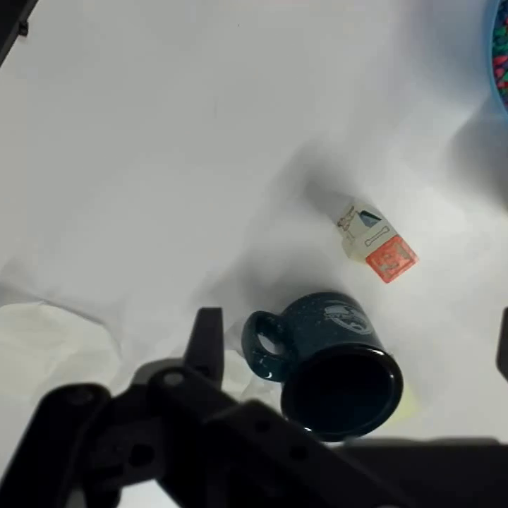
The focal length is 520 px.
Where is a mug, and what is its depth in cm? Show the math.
Location: (340, 397)
Opposite edges: (282, 391), (374, 332)
Apparent span = sqrt((374 - 282)**2 + (391 - 332)**2) = 109 px
Physical span ~ 9.0 cm
Depth = focal length * physical span / apparent span = 520 * 9.0 / 109 = 42.9 cm
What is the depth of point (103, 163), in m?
0.409
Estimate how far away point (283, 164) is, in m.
0.426
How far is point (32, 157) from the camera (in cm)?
40.2
